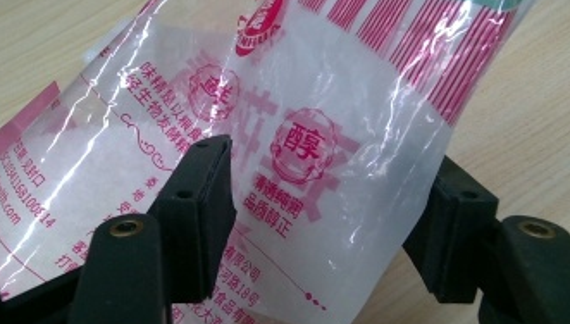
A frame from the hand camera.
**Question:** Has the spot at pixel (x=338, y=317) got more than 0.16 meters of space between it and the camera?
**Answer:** no

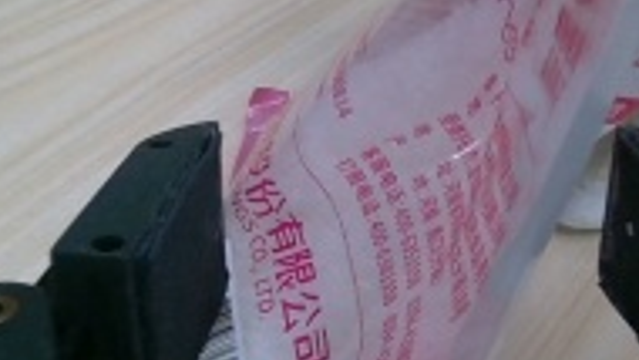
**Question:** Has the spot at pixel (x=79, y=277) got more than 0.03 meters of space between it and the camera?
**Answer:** yes

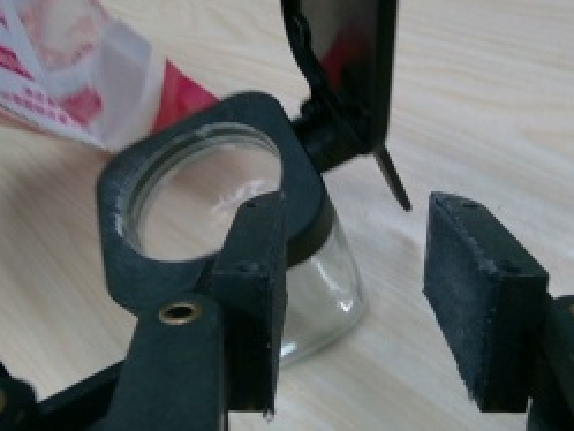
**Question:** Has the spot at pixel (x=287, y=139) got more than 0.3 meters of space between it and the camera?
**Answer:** no

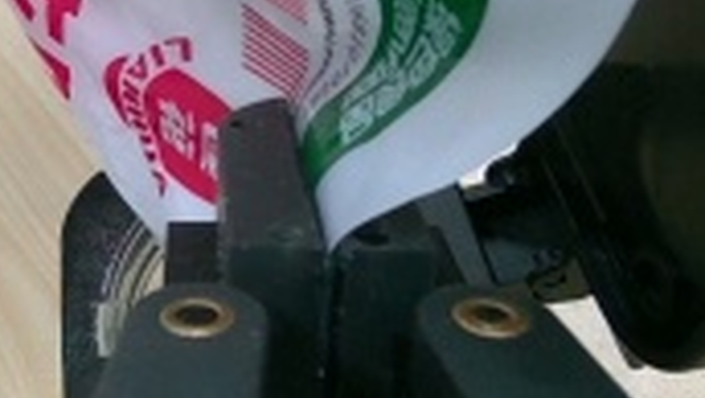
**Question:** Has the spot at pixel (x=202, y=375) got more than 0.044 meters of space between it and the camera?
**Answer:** yes

